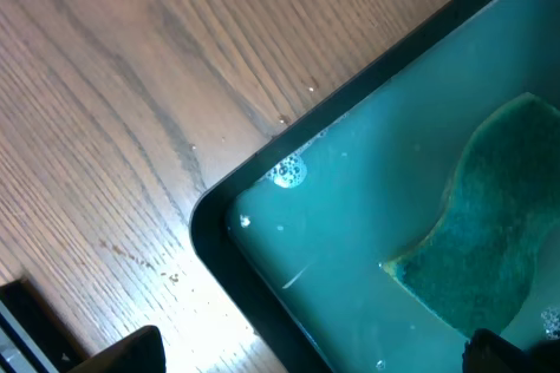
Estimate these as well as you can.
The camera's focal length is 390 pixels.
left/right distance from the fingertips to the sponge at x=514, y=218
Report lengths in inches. Right by 3.9 in
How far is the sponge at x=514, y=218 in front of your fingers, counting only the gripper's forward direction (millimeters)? 100 mm
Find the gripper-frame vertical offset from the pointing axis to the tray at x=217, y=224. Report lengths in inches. Down by 1.2 in
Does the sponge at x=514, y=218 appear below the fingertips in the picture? No
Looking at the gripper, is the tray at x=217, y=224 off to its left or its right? Left
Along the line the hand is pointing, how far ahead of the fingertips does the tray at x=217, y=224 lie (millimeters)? 122 mm
